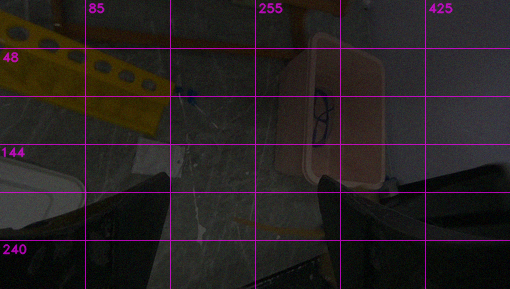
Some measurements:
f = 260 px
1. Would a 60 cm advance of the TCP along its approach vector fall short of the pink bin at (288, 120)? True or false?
False.
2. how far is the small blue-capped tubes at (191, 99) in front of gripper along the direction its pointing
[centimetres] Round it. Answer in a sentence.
Ignoring sideways offset, the small blue-capped tubes at (191, 99) are ahead of the fingertips along the gripper's pointing direction by 30 cm.
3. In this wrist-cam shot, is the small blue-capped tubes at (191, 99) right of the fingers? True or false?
False.
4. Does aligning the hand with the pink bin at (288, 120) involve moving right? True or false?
True.
